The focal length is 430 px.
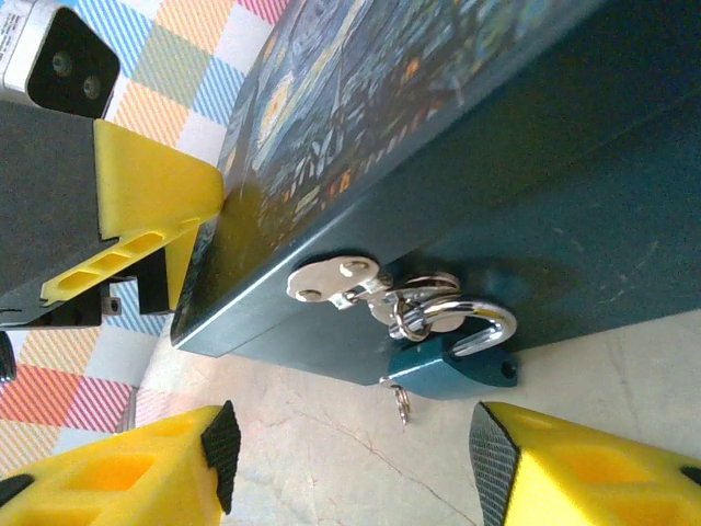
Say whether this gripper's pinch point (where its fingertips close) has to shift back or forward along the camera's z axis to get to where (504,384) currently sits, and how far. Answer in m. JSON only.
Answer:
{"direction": "forward", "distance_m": 0.019}

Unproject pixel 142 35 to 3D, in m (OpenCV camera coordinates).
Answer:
(-0.287, -0.324, 0.604)

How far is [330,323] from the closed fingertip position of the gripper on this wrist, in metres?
0.027

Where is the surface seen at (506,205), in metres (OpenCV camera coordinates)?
(0.026, -0.009, 0.069)

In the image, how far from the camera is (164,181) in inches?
4.98

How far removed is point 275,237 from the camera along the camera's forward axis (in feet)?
0.284

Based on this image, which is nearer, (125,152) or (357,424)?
(125,152)

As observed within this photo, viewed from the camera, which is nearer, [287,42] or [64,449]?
[287,42]

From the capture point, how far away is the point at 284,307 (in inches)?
3.92

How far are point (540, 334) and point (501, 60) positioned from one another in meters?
0.077

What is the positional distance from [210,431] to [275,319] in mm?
32

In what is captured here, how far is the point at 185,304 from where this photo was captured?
13.5cm

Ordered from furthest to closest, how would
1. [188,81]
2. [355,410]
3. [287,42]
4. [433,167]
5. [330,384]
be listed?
1. [188,81]
2. [330,384]
3. [355,410]
4. [287,42]
5. [433,167]

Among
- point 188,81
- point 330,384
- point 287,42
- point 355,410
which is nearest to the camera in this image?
point 287,42

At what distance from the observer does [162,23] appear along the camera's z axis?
0.611 meters

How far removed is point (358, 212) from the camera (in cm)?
6.7

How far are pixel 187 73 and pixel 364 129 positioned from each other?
66.8cm

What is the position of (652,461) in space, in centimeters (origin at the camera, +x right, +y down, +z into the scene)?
(4.7, 3.0, 6.5)

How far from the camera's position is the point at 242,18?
0.655 m

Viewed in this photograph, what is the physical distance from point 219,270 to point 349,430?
3.57 inches

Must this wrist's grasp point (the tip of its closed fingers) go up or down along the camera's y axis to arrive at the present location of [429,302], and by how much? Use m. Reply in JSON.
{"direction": "up", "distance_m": 0.027}

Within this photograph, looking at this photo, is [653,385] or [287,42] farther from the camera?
[287,42]

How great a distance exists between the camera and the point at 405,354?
119 mm

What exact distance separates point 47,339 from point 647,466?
2.446 feet

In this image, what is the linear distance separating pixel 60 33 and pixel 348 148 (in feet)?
0.552

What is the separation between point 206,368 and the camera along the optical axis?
1.200 ft

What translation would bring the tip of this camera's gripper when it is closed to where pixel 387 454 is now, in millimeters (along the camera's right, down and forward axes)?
(13, 29, 53)
